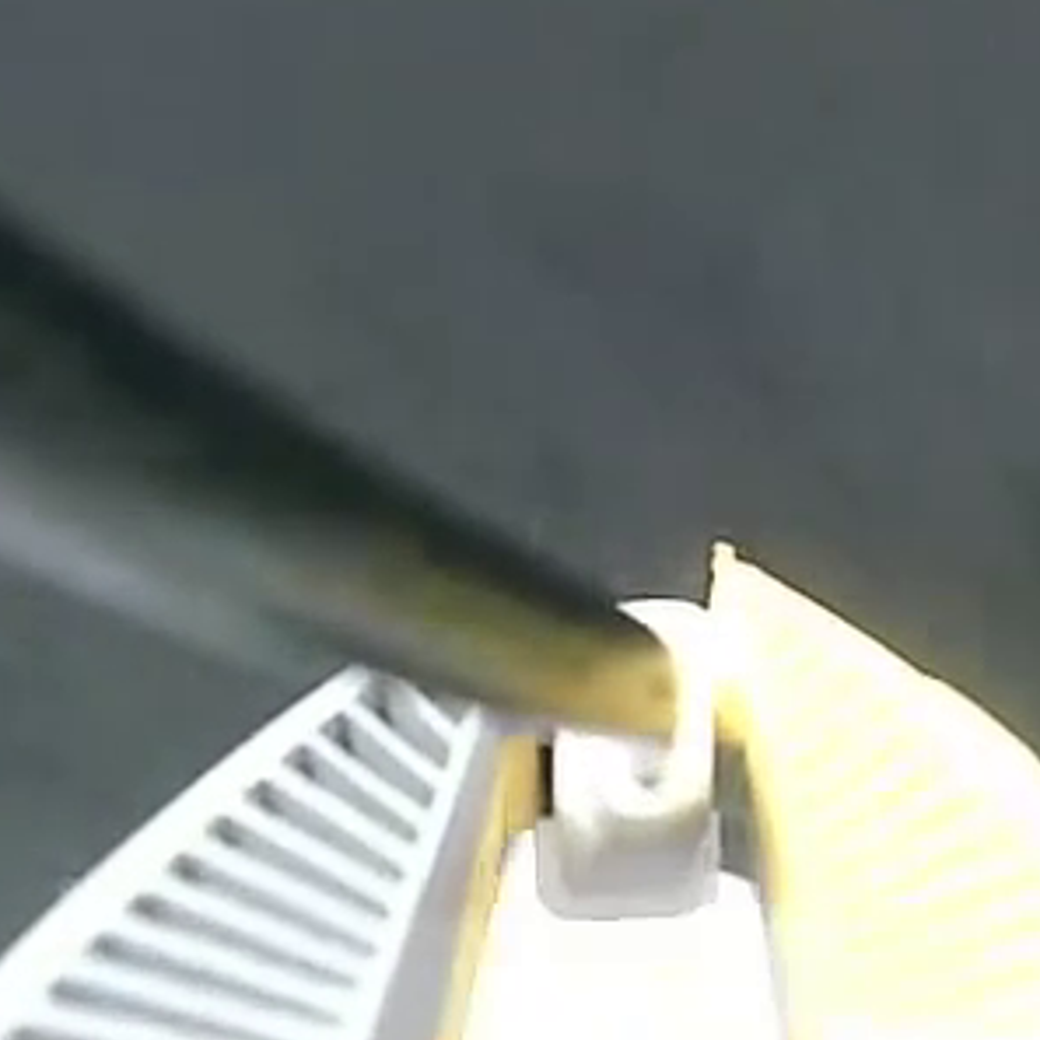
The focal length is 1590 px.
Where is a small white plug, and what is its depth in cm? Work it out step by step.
Pixel: (625, 817)
Opposite edges: (551, 761), (712, 761)
Size in the image = 712 - 551 = 161 px
True size ≈ 1.2 cm
Distance from the camera = focal length * true size / size in the image = 1590 * 1.2 / 161 = 11.9 cm
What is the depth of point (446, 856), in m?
0.095
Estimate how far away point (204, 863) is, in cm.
8.9
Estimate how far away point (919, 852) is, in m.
0.094
